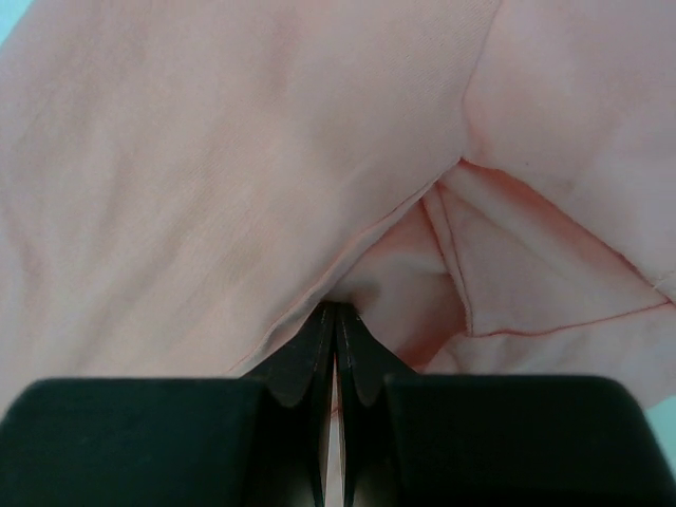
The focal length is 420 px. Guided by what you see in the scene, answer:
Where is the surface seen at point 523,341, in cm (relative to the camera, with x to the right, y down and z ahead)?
(6.3, 3.0, 13.8)

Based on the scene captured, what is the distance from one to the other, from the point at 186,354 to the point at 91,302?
42 millimetres

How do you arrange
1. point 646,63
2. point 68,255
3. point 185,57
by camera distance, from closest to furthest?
point 646,63, point 185,57, point 68,255

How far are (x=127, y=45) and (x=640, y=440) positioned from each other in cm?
15.5

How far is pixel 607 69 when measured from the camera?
0.344ft

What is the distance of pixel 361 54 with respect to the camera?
4.72 inches

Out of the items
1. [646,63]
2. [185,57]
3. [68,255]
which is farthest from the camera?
[68,255]

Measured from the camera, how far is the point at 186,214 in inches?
5.67

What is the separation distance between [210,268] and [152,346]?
0.042 m

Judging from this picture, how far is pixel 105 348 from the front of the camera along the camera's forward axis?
0.163 metres

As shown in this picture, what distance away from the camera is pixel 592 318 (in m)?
0.136

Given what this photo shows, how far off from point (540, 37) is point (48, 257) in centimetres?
17.8

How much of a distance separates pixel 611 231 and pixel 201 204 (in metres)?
0.129

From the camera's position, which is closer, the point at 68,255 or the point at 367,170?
the point at 367,170

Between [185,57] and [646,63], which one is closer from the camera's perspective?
[646,63]

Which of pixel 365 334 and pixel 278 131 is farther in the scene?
pixel 278 131

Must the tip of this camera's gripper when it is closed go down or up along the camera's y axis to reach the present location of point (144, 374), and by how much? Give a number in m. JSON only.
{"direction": "down", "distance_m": 0.027}

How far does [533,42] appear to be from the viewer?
107mm

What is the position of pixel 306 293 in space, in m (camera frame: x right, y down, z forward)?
(-0.009, 0.014, 0.144)

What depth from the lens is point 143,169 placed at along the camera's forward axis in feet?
0.468

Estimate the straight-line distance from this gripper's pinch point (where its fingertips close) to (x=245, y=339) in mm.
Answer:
34

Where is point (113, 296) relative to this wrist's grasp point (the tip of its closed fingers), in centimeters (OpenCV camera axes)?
(-8.4, -0.4, 0.8)

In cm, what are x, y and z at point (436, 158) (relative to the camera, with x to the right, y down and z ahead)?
(3.1, -2.8, 12.4)

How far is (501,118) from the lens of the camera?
0.382ft

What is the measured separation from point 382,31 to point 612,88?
2.44 inches

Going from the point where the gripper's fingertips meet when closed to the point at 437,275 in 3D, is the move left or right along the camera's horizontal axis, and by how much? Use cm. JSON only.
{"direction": "right", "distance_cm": 3.5}

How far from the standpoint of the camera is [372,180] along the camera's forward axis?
130mm
